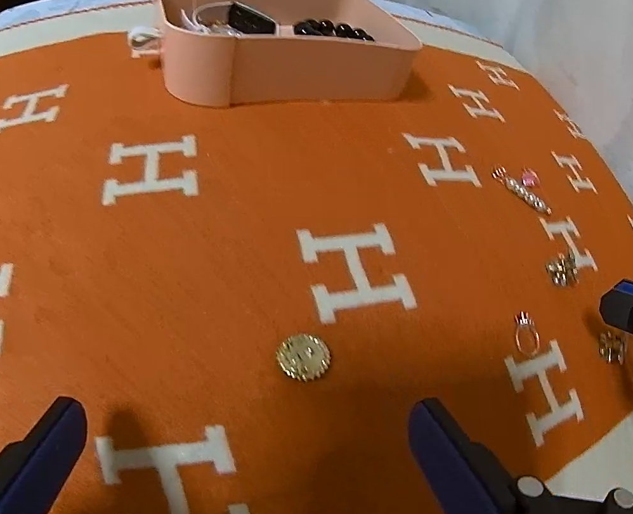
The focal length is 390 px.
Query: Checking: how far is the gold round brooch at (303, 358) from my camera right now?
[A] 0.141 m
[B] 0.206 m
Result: [A] 0.141 m
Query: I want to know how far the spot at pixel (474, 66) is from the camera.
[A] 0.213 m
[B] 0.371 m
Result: [B] 0.371 m
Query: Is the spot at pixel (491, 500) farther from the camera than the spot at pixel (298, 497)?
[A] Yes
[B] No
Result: [B] No
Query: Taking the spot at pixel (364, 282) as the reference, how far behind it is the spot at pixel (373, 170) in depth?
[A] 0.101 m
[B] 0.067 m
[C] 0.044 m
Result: [C] 0.044 m
